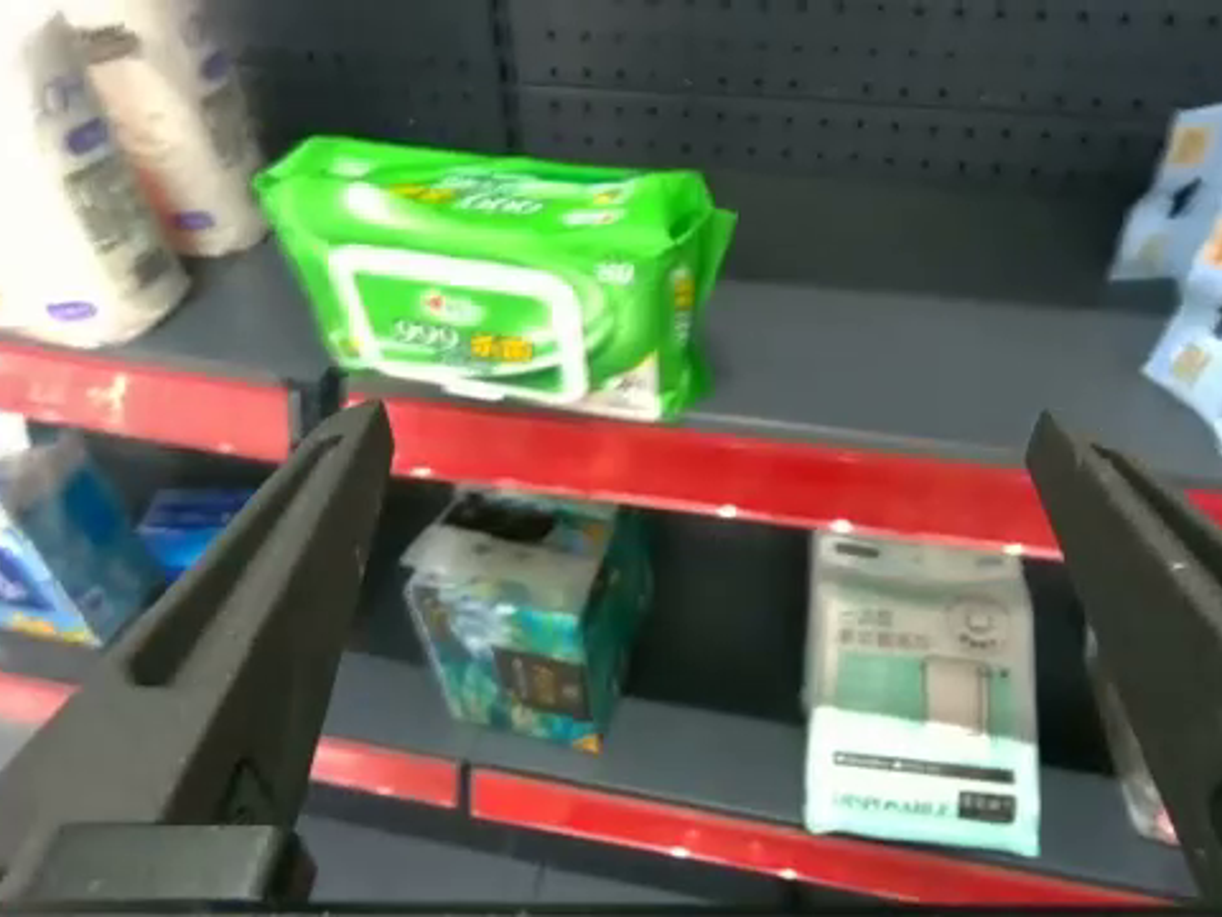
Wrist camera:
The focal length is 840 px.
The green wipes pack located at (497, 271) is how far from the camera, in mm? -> approximately 370 mm
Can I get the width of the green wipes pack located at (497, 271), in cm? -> approximately 11.7 cm
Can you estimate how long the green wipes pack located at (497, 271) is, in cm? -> approximately 21.1 cm
